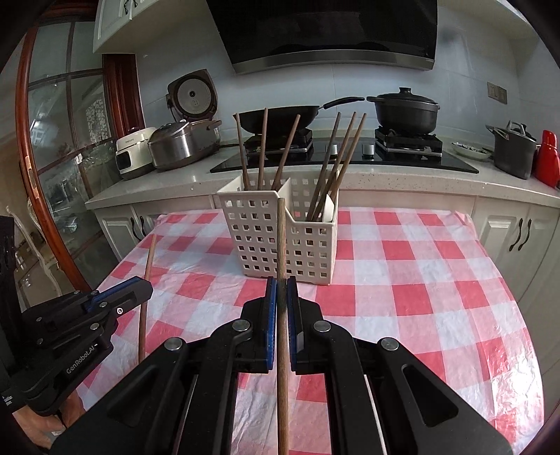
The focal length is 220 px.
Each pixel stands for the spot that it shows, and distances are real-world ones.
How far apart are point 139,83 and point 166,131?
2.496ft

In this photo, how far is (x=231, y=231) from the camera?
29.7cm

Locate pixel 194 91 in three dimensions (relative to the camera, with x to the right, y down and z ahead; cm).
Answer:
(-42.1, -67.9, 82.6)

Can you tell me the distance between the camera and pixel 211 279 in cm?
34.5

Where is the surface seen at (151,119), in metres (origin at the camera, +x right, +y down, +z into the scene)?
(-0.828, -0.712, 1.056)

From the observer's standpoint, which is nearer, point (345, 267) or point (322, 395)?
point (322, 395)

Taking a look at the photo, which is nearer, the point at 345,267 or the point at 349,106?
the point at 345,267

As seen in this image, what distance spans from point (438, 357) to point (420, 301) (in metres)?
0.091

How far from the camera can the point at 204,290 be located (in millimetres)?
323

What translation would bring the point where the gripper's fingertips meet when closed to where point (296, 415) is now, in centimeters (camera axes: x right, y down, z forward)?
(1.4, 14.3, 2.4)

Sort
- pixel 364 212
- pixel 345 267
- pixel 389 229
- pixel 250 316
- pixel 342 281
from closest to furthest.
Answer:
1. pixel 250 316
2. pixel 342 281
3. pixel 345 267
4. pixel 389 229
5. pixel 364 212

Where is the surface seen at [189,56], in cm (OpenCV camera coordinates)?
(-49.6, -94.6, 80.7)

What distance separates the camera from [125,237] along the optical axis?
78.8 centimetres

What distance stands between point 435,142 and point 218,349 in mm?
758

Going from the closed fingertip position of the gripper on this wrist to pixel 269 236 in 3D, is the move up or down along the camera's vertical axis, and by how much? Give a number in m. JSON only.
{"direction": "up", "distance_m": 0.030}

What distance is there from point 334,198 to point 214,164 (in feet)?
1.802

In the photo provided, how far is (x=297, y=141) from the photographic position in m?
0.654

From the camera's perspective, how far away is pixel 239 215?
0.908 feet

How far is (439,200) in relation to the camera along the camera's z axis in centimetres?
42.5

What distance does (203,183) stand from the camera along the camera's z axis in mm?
534

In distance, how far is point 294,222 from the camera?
0.836ft

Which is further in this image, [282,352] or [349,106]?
[349,106]

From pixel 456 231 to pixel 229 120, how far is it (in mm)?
1074

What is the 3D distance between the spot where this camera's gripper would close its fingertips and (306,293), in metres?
0.179

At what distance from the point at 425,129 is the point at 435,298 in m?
0.552

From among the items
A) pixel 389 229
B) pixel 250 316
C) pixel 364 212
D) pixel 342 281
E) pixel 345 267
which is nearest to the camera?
pixel 250 316

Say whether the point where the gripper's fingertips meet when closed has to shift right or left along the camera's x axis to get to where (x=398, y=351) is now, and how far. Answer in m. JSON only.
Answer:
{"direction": "right", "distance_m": 0.041}
